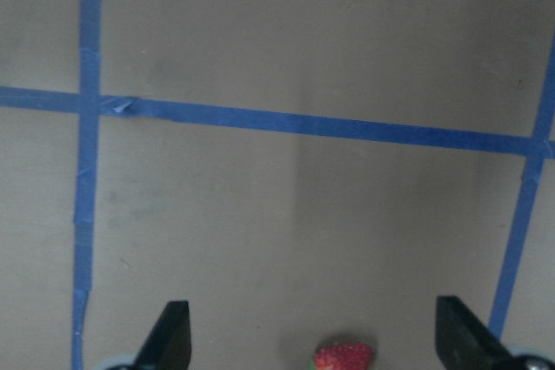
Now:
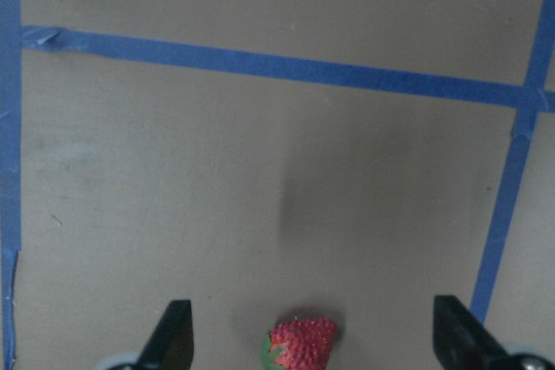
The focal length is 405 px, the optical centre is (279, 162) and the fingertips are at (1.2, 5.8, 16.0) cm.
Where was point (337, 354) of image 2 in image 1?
out of view
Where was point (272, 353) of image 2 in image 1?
out of view
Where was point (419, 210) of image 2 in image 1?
[442, 246]
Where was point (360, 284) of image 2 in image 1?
[391, 312]
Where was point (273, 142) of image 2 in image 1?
[316, 190]
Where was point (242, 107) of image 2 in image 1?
[290, 161]
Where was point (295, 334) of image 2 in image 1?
[337, 359]
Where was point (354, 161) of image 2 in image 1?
[386, 205]
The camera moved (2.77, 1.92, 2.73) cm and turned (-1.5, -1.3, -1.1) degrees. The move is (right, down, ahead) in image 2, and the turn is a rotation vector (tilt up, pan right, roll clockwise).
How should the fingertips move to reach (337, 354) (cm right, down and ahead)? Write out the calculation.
Match in image 1: out of view, so can't triangulate
Depth by eye ≈ 21.4 cm
Right of the camera = (x − centre x) × depth ÷ focal length = (337 − 279) × 21.4 ÷ 405 = 3.1 cm
Down from the camera = (y − centre y) × depth ÷ focal length = (354 − 162) × 21.4 ÷ 405 = 10.1 cm
From the fingertips = (right, down, depth) − fingertips = (3.1, 10.1, 21.4) − (1.2, 5.8, 16.0) = (1.9, 4.3, 5.4) cm
If I closed now, would that point be between the fingertips? no
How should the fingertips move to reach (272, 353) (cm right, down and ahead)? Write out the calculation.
Match in image 1: out of view, so can't triangulate
Depth by eye ≈ 18.6 cm
Right of the camera = (x − centre x) × depth ÷ focal length = (272 − 279) × 18.6 ÷ 405 = -0.3 cm
Down from the camera = (y − centre y) × depth ÷ focal length = (353 − 162) × 18.6 ÷ 405 = 8.8 cm
From the fingertips = (right, down, depth) − fingertips = (-0.3, 8.8, 18.6) − (1.2, 5.8, 16.0) = (-1.5, 3.0, 2.6) cm
If I closed now, would that point be between the fingertips? no
